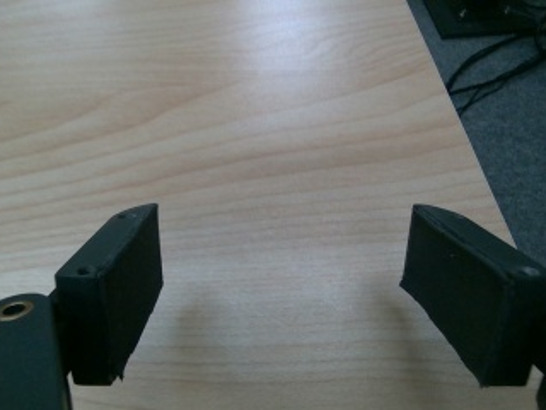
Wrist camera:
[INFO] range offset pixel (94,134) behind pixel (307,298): 0.04 m.
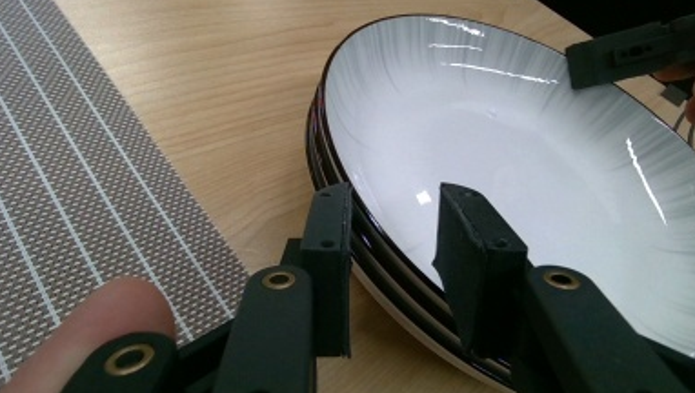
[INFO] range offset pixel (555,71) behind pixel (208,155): 0.05 m.
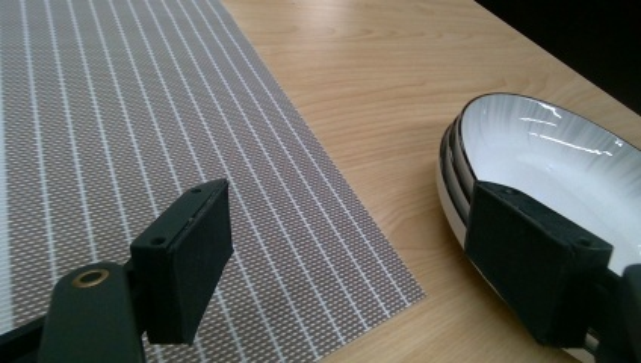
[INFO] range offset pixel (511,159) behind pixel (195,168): 0.06 m.
